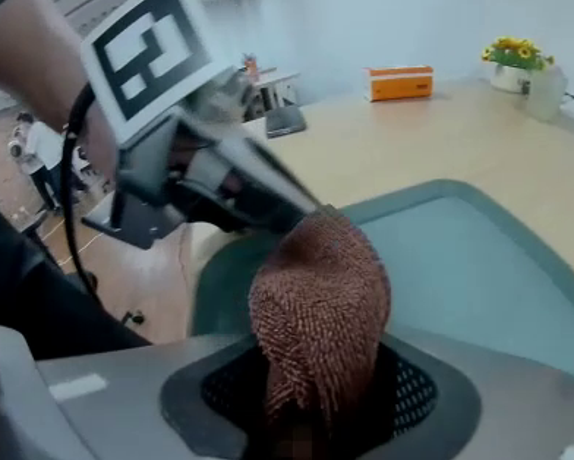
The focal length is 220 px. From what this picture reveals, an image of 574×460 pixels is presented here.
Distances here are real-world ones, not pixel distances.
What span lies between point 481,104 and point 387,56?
0.98 metres

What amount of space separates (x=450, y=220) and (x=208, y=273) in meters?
0.20

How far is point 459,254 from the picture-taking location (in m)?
0.13

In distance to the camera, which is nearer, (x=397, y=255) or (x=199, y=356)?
(x=199, y=356)

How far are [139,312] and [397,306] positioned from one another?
1.60 meters

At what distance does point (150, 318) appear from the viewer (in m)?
1.23

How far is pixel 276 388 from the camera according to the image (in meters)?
0.08

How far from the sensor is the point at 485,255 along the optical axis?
0.12 m

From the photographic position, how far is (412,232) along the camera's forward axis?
15.7cm

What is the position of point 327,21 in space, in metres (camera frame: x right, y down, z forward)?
(0.257, -1.659, 1.306)

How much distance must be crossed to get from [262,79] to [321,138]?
1.41m

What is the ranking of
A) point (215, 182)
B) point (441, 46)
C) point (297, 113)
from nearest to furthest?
point (215, 182) < point (297, 113) < point (441, 46)

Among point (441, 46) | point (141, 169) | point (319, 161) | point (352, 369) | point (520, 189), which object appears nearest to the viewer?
point (352, 369)

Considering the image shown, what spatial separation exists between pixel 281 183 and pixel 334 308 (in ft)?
0.30

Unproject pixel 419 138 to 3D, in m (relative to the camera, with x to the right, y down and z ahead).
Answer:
(0.191, -0.134, 0.268)

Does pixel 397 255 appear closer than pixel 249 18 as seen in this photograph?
Yes

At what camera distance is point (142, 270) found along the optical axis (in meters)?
1.57

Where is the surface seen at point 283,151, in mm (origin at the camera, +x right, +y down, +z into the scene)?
(-8, -122, 333)

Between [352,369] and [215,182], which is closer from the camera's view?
[352,369]

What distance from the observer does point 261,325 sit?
0.08 m

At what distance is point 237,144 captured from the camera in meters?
0.13

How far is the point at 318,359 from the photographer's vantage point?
0.07 metres

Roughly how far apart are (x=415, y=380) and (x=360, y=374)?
2.0cm
